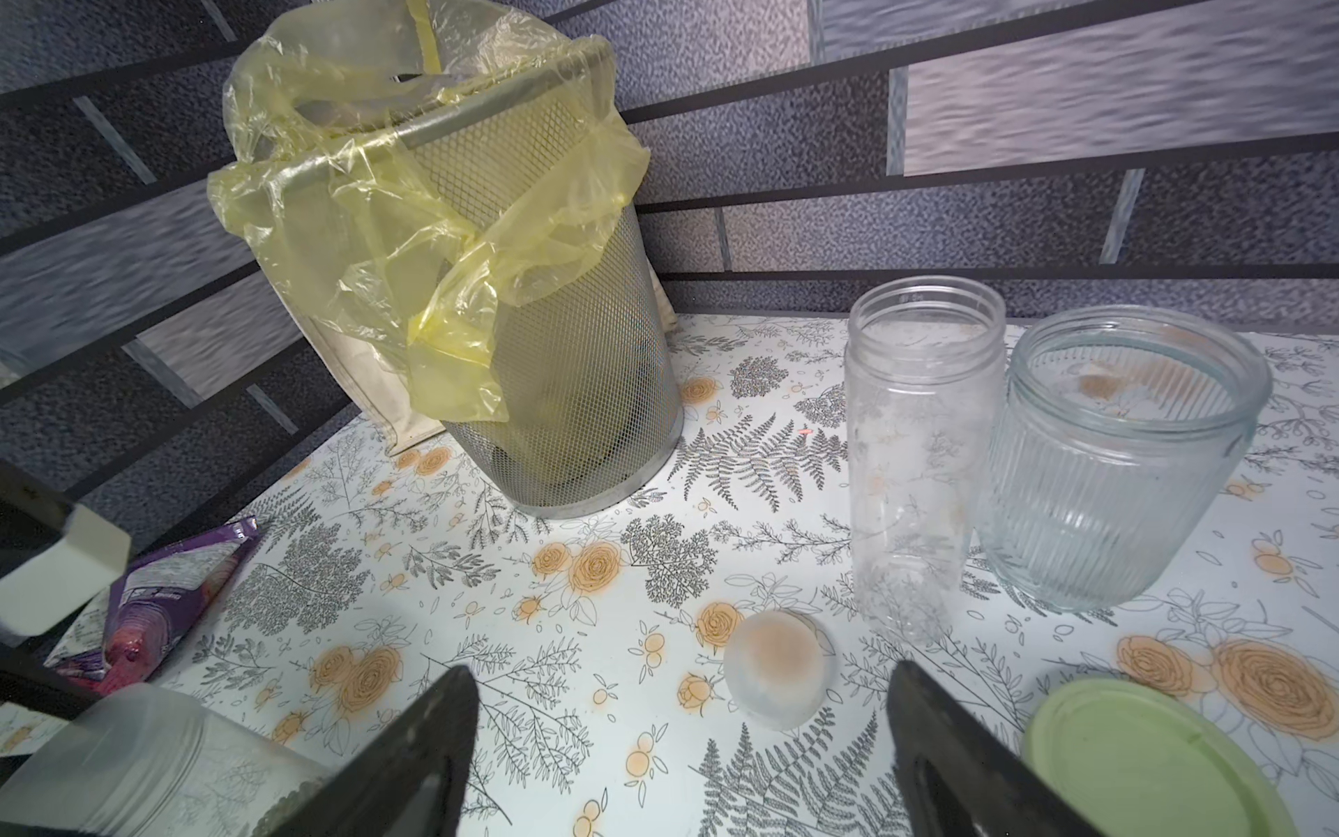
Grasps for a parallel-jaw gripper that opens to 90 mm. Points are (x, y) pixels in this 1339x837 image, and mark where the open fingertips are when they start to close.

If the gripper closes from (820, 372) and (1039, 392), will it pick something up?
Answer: Yes

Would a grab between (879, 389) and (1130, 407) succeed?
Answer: No

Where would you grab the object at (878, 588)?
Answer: [[818, 379], [1039, 391]]

